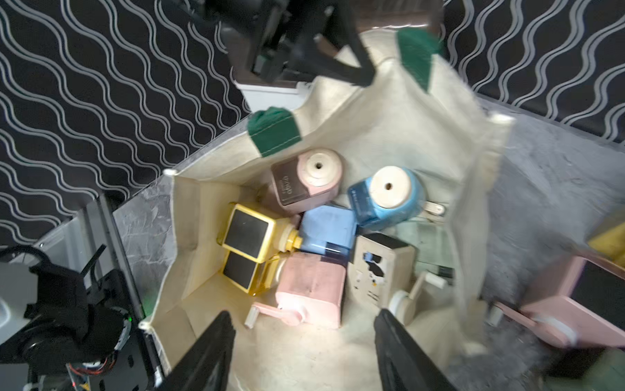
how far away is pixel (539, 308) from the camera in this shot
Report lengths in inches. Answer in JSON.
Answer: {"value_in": 9.9}
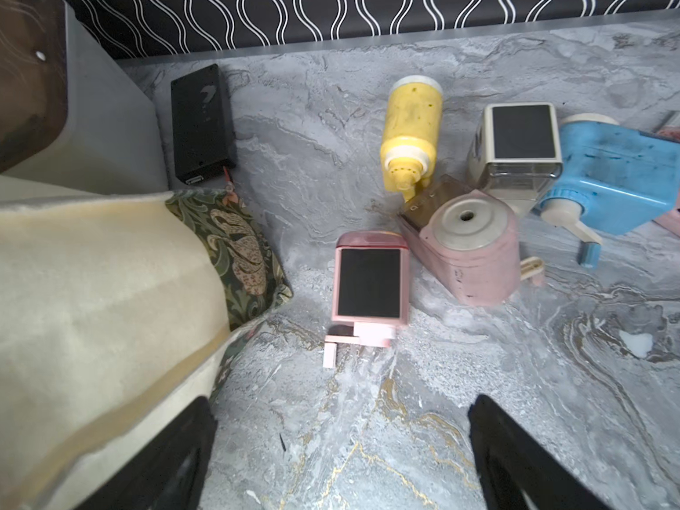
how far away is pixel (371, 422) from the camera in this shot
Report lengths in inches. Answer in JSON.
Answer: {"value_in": 9.9}
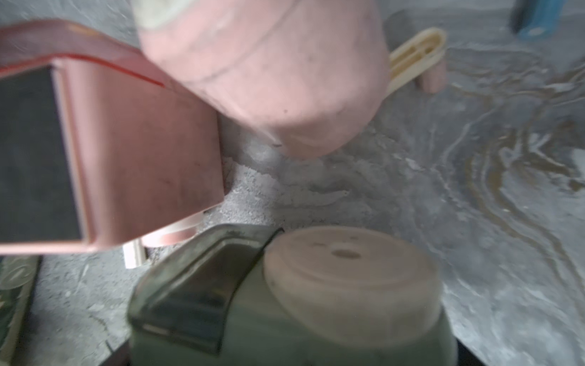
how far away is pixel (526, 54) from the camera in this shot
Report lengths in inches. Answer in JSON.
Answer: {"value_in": 4.1}
